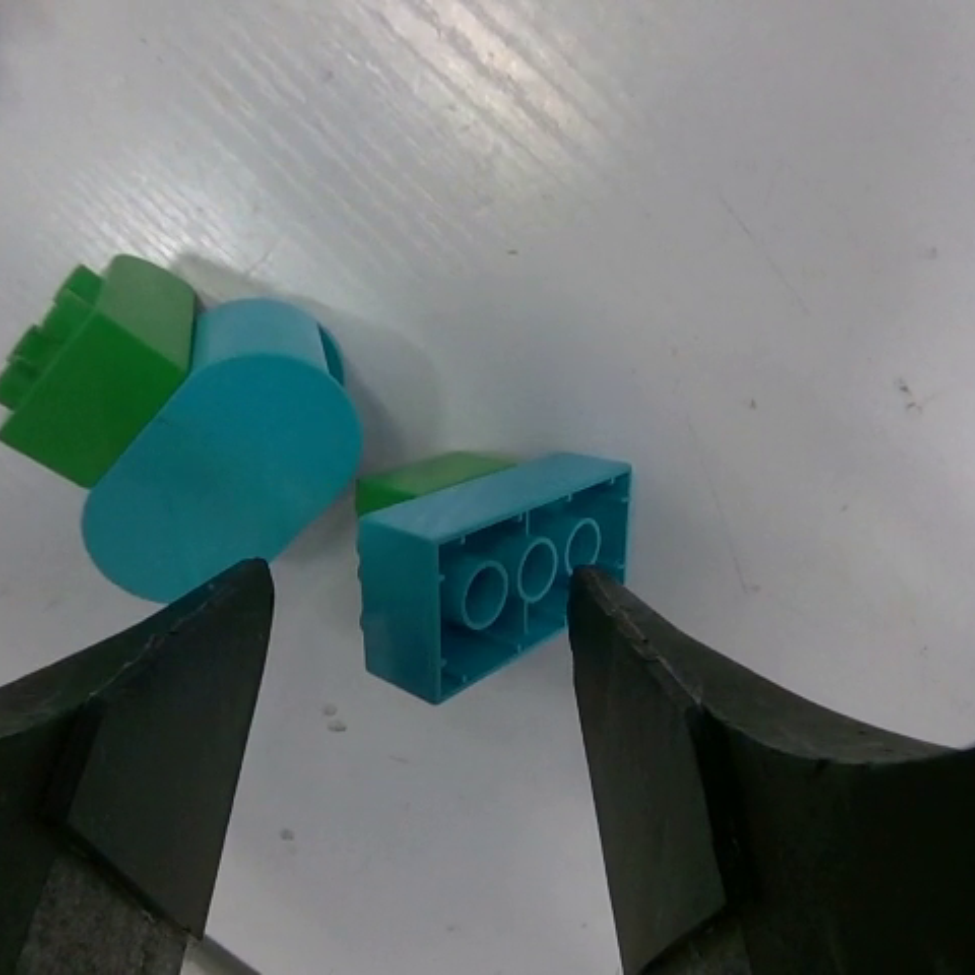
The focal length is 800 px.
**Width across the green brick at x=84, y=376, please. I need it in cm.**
2.5 centimetres.

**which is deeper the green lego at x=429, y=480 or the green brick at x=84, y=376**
The green lego.

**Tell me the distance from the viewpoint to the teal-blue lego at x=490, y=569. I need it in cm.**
14.8 centimetres.

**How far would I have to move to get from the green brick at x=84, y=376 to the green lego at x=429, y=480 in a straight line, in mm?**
69 millimetres.

